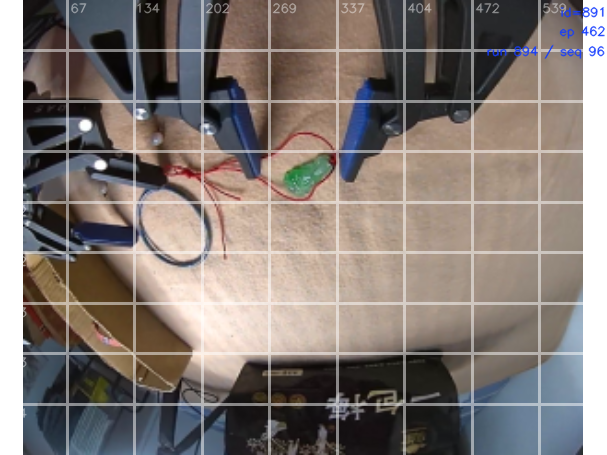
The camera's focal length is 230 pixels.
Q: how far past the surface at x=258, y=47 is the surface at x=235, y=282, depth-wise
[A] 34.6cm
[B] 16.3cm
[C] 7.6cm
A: C
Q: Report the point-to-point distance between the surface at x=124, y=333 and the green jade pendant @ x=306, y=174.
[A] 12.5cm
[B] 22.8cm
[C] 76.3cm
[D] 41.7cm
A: B
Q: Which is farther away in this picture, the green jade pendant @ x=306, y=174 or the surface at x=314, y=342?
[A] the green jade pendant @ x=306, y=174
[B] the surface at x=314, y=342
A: B
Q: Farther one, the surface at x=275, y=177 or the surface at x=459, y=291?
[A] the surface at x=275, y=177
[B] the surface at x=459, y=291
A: B
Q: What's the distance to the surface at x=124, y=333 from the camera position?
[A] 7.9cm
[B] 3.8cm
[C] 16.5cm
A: C
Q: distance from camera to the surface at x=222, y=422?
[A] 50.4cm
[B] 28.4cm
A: A
